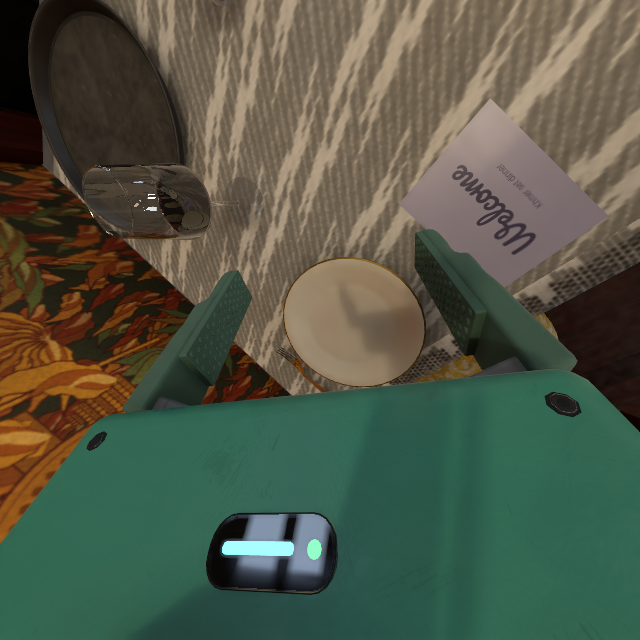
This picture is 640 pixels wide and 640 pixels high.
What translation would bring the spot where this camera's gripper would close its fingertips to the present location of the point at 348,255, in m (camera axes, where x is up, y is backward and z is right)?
(0.081, -0.263, 0.047)

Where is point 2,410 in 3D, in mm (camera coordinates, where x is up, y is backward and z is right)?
(-239, -616, -837)

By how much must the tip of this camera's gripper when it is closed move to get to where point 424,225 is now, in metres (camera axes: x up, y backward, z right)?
(0.110, -0.206, 0.153)

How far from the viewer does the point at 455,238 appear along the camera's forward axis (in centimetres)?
34.3

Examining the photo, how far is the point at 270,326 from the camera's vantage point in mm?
534

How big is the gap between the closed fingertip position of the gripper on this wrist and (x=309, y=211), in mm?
296

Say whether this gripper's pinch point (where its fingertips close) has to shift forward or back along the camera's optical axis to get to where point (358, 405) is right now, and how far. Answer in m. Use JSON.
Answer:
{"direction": "back", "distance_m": 0.097}

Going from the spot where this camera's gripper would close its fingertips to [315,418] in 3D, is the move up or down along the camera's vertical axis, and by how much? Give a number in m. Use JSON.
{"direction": "down", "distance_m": 0.051}

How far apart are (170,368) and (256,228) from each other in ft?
1.333

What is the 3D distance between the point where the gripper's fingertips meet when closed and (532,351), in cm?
10.6

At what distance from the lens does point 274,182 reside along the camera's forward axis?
1.299 ft

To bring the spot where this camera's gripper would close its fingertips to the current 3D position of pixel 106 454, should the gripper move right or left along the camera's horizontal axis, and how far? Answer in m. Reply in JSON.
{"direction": "left", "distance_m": 0.050}

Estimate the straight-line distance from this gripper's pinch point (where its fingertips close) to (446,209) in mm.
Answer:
287

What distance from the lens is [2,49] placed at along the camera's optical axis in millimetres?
1056

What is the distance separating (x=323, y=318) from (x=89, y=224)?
132.3 cm

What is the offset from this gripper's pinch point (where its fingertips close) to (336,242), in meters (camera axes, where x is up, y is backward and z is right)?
(0.103, -0.261, 0.026)

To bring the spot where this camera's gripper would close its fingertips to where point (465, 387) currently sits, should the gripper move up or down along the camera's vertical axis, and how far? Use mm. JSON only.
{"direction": "down", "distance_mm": 44}

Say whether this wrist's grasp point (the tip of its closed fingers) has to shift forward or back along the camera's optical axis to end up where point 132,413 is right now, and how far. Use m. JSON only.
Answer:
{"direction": "back", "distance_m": 0.083}

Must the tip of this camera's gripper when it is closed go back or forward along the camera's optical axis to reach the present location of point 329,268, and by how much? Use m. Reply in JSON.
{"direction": "forward", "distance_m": 0.261}

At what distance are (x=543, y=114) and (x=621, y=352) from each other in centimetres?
126.3
